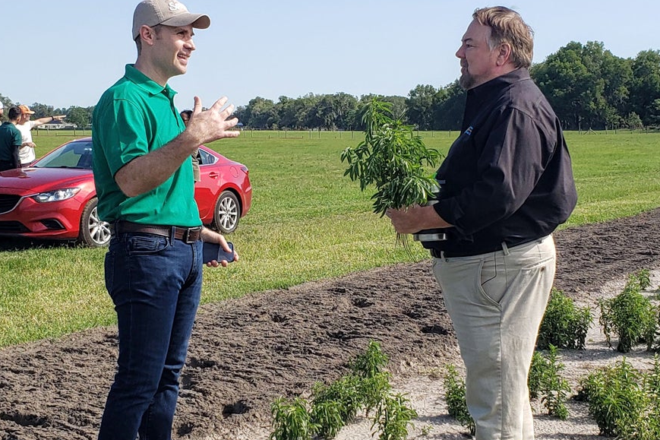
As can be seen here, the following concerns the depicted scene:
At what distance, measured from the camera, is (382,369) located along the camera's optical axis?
238 inches

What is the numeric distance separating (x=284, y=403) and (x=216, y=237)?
1601 mm

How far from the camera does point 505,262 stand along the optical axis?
348cm

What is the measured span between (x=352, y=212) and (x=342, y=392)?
12.1 metres

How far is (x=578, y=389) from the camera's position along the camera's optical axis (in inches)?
226

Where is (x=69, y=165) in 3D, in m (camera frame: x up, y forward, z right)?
(0.85, 12.50, -4.04)

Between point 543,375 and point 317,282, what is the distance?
4248 mm

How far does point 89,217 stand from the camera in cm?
1146

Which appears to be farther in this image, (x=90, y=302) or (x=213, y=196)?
(x=213, y=196)

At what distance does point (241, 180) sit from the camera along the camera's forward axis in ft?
46.2

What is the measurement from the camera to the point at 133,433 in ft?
11.6

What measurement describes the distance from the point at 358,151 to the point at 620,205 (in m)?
15.2

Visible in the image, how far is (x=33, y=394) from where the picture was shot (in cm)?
524

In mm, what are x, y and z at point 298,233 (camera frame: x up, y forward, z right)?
(-225, 13222, -524)

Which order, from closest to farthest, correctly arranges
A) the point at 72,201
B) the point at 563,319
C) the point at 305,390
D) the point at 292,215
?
1. the point at 305,390
2. the point at 563,319
3. the point at 72,201
4. the point at 292,215

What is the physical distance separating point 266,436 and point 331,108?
7.44 feet

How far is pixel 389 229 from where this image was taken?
45.5ft

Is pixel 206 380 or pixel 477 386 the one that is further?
pixel 206 380

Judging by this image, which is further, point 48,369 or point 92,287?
point 92,287

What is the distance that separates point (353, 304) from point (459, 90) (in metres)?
3.83

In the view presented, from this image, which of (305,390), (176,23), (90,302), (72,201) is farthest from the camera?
(72,201)

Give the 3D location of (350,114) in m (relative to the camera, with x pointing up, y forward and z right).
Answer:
(0.49, 3.77, 0.10)

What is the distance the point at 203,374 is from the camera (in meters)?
5.70
